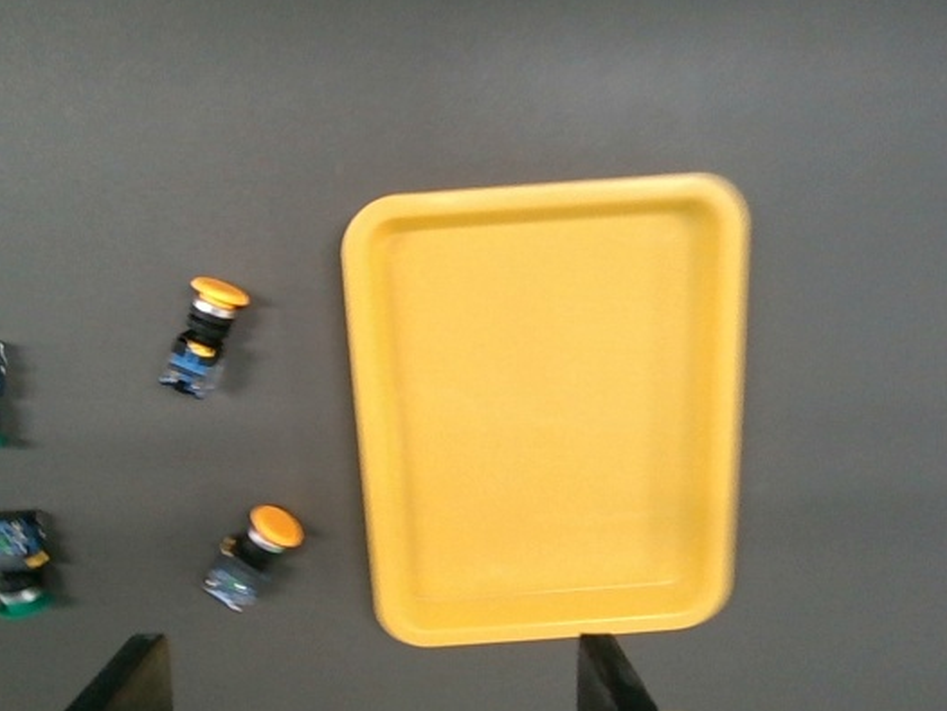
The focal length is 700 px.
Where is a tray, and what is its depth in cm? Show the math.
Pixel: (544, 402)
Opposite edges: (541, 184), (573, 636)
Span in the image = √((573 - 541)² + (636 - 184)²) = 453 px
Actual span ≈ 33.6 cm
Distance from the camera = focal length × actual span / span in the image = 700 × 33.6 / 453 = 51.9 cm
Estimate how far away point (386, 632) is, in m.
0.57
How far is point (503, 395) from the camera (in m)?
0.51
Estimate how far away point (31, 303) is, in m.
0.50
